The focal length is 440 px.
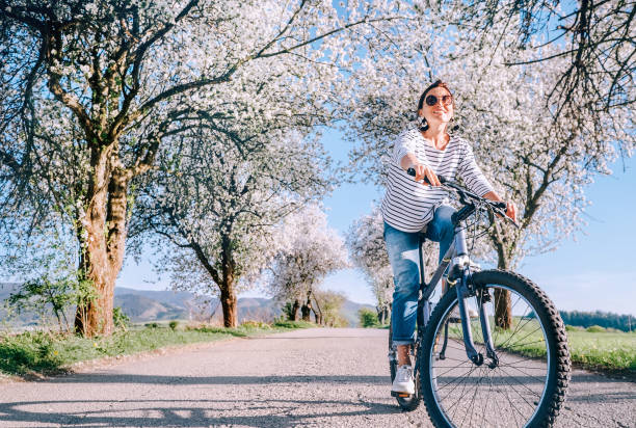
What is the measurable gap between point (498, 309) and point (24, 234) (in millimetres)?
8694

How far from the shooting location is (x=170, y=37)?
379 inches

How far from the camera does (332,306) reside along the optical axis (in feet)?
185

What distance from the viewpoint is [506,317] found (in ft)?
9.53

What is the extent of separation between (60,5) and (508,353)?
27.4ft

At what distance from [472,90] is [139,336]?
1146 centimetres

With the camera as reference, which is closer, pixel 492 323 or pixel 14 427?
pixel 492 323

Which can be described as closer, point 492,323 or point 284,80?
point 492,323

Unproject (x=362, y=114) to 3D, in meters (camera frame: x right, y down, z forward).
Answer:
(1.44, -3.24, 14.52)

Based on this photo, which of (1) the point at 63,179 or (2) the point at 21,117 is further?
(1) the point at 63,179

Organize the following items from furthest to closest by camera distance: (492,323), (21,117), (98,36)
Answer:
1. (98,36)
2. (21,117)
3. (492,323)

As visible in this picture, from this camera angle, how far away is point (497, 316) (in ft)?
9.05

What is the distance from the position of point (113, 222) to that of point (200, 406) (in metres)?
7.73

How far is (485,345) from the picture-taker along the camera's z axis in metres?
2.70

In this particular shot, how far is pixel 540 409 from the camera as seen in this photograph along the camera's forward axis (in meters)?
2.27

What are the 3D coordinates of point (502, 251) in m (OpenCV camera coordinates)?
(6.47, 1.33, 15.58)

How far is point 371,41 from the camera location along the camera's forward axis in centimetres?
1095

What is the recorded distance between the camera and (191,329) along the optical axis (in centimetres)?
1739

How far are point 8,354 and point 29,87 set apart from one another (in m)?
4.17

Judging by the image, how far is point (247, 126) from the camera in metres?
11.7

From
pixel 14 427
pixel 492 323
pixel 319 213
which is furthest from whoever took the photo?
pixel 319 213

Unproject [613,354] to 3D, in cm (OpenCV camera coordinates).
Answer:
(451, 215, 678)

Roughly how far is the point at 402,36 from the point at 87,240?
28.0 ft
